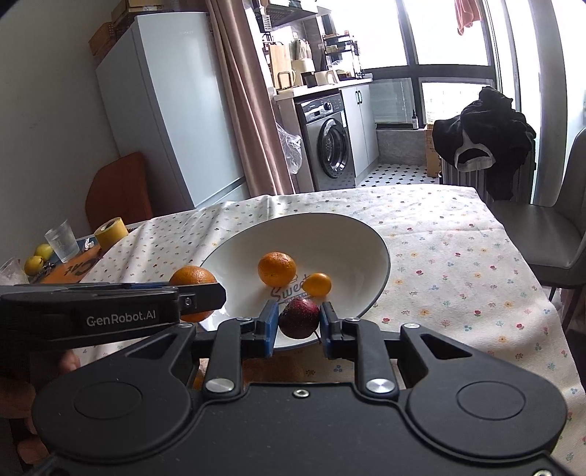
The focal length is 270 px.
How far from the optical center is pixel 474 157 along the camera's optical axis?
881mm

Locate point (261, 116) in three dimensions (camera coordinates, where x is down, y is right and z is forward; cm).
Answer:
(-59.4, -18.7, 119.9)

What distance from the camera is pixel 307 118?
5.122 ft

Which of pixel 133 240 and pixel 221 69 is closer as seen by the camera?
pixel 133 240

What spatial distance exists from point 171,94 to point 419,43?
7.439 feet

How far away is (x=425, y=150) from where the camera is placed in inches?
90.45

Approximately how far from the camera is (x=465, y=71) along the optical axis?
176.8cm

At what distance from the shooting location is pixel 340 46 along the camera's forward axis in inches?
85.61

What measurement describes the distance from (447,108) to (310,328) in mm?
2780

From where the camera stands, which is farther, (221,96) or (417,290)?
(221,96)

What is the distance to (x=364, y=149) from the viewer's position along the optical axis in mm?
2317

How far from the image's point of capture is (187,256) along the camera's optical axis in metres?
0.402

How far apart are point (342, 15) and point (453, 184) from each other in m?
2.307

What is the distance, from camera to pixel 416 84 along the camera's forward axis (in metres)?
2.128

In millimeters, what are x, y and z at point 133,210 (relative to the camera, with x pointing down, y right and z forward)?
(-129, -709, 995)

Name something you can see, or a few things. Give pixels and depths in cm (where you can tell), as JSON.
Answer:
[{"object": "yellow tape roll", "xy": [110, 231], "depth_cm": 49.9}, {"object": "mandarin", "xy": [276, 268], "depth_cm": 27.5}, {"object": "glass", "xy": [64, 239]}, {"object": "small kumquat", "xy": [317, 284], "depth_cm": 25.8}, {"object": "dark red fruit", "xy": [298, 316], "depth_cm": 12.4}]

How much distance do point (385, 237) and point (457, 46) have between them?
2.539m

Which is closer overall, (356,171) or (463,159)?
(463,159)
